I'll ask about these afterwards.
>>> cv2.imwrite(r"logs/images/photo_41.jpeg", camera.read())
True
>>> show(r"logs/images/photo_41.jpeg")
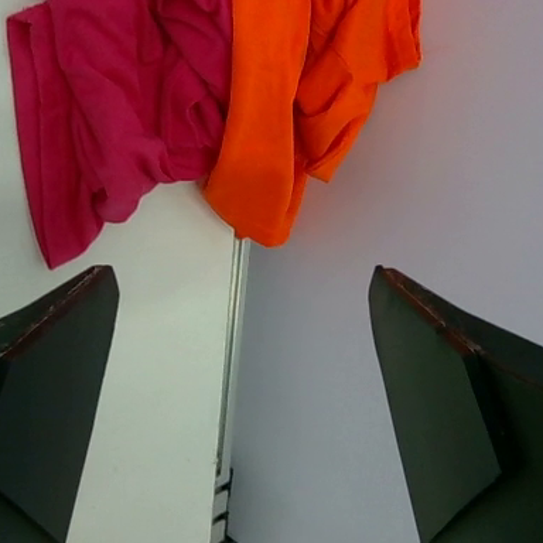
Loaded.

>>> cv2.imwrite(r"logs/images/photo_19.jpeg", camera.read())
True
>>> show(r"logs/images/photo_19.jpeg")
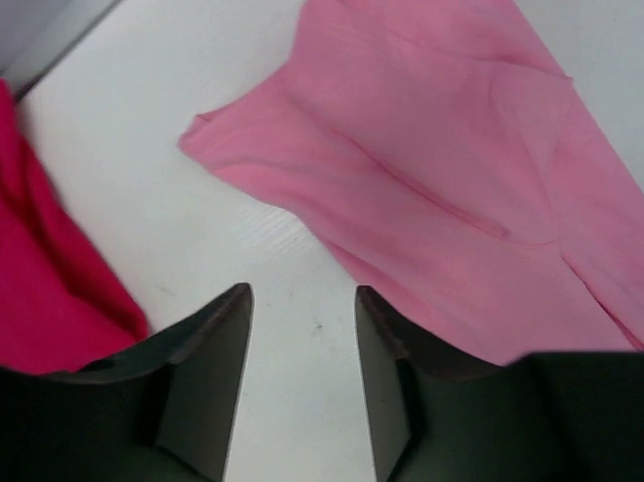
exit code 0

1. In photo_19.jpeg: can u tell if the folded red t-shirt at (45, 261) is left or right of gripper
left
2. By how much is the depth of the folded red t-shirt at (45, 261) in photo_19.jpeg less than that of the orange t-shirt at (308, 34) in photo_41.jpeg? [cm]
7.6 cm
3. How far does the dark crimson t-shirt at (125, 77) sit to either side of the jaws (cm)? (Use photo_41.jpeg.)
left: 6.9 cm
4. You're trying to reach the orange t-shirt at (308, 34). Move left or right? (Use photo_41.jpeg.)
right
